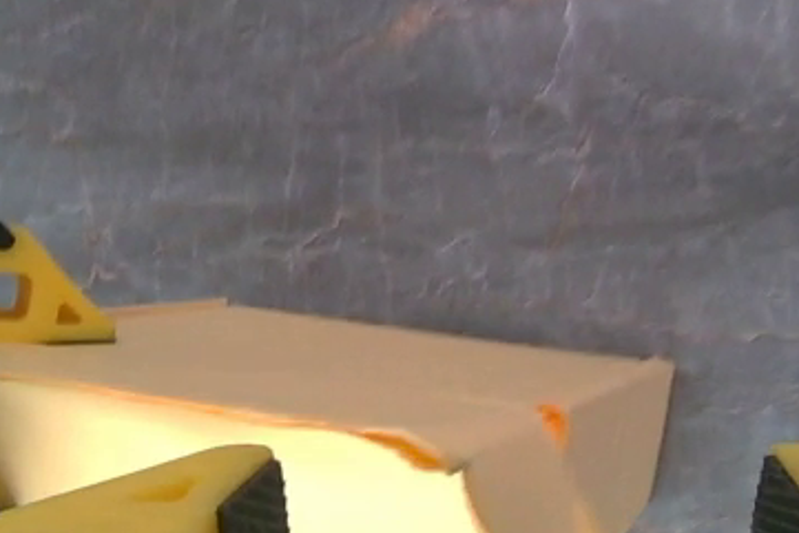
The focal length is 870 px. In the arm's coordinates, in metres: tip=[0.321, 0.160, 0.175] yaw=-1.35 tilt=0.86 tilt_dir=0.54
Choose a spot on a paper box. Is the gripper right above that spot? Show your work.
Paper box: at (470, 476)
Going straight down, the gripper lands at: (721, 479)
Offset right in the image ≈ -0.021 m
Offset up in the image ≈ 0.001 m
Image right, in the arm's axes = (cos(yaw), sin(yaw)) = (cos(-1.35), sin(-1.35)) = (0.219, -0.976)
Image up, in the arm's axes = (-sin(yaw), cos(yaw)) = (0.976, 0.219)
Move = offset right × image right + offset up × image up = -0.021 × (0.219, -0.976) + 0.001 × (0.976, 0.219) = (-0.004, 0.021) m
Goal = tip + move = (0.321, 0.160) + (-0.004, 0.021) = (0.317, 0.181) m
Distance to move = √((-0.004)² + 0.021²) = 0.021 m
Lined up (within 0.02 m)? 0.021 ≥ 0.02, so no
